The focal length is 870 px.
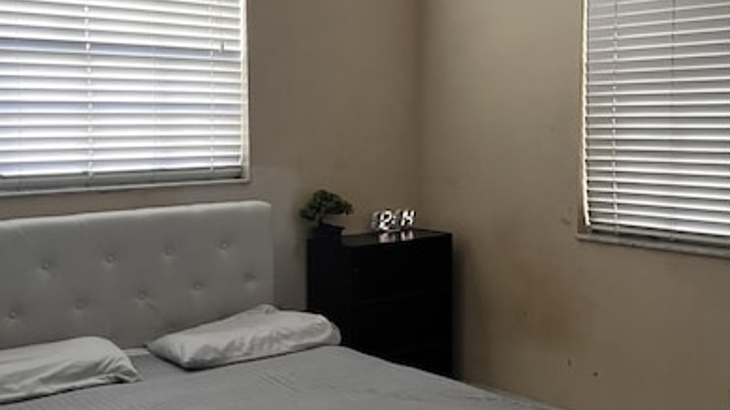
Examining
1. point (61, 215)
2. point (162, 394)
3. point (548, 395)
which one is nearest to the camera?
point (162, 394)

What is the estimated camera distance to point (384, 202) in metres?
4.43

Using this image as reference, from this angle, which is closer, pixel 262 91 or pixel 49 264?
pixel 49 264

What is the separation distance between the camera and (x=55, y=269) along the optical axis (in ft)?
10.7

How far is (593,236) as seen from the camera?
149 inches

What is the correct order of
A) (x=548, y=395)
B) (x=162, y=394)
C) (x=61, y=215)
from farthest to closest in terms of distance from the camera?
(x=548, y=395), (x=61, y=215), (x=162, y=394)

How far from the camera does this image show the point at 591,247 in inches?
149

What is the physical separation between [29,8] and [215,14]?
2.58 ft

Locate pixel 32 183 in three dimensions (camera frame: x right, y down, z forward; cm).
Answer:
(-125, -8, 335)

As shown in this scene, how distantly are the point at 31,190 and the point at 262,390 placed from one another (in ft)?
3.99

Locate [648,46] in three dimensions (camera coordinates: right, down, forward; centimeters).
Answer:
(117, -65, 353)

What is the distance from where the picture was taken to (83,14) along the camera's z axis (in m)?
3.41

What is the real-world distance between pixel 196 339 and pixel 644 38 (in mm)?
2158

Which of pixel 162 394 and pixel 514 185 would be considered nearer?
pixel 162 394

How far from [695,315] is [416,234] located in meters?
1.41

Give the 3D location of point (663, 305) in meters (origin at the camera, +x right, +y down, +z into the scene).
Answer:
(1.24, 0.42, 3.54)

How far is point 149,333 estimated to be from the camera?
3.52 meters

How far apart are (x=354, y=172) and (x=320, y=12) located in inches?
30.7

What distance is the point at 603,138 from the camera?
147 inches

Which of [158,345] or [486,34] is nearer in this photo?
[158,345]

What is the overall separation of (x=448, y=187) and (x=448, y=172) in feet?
0.25

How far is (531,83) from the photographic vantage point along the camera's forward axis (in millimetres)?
3968

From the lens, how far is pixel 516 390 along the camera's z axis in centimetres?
416
